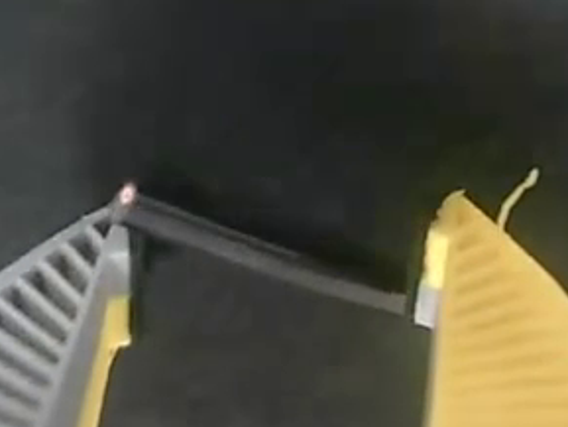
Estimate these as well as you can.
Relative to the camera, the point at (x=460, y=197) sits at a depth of 11.7 centimeters.
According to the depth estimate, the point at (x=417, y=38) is 10.0 centimeters from the camera.
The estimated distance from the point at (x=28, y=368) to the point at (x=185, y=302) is 3.6 centimeters.
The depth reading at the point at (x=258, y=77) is 10.3 centimeters.
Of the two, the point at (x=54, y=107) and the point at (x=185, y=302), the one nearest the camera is the point at (x=54, y=107).
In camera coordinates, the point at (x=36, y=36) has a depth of 9.6 centimeters.
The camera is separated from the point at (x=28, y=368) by 9.6 centimeters.
